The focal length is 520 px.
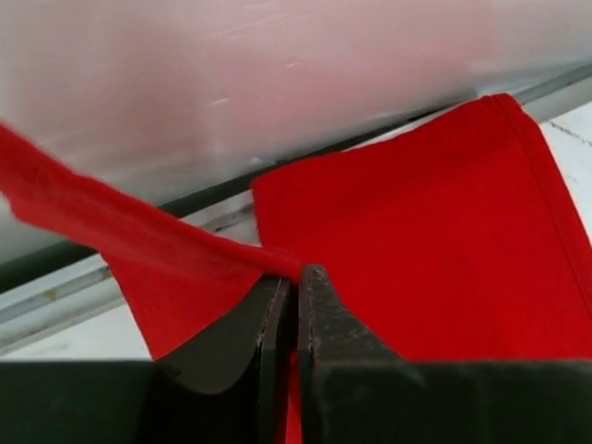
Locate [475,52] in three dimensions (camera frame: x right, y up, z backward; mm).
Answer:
(93, 88, -265)

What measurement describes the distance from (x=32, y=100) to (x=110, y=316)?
0.161 metres

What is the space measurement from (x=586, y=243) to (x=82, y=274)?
31.7 cm

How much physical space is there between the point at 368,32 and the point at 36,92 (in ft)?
0.418

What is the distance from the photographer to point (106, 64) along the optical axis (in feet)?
0.587

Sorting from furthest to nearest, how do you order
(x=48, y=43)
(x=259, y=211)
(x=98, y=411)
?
(x=259, y=211) > (x=48, y=43) > (x=98, y=411)

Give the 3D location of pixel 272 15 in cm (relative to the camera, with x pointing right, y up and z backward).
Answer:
(-0.8, 7.1, -17.9)

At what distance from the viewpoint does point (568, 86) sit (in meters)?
0.322

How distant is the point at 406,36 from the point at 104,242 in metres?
0.163

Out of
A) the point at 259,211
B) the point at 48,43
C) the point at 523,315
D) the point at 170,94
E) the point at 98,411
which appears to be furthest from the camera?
the point at 259,211

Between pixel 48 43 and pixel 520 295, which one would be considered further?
pixel 520 295

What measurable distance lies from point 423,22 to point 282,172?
0.141 m

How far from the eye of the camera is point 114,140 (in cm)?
24.2

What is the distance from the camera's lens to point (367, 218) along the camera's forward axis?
0.310 meters

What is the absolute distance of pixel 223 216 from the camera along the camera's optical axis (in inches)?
14.11

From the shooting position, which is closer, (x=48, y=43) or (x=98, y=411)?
(x=98, y=411)

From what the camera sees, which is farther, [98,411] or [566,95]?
[566,95]

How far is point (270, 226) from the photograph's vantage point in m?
0.318

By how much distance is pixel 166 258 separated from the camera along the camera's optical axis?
12.8 centimetres

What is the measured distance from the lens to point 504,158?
0.997 ft

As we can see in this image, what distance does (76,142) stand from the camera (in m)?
0.232

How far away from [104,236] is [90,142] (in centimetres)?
13.0

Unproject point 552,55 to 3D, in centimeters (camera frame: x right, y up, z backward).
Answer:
(15.1, 9.8, -29.9)
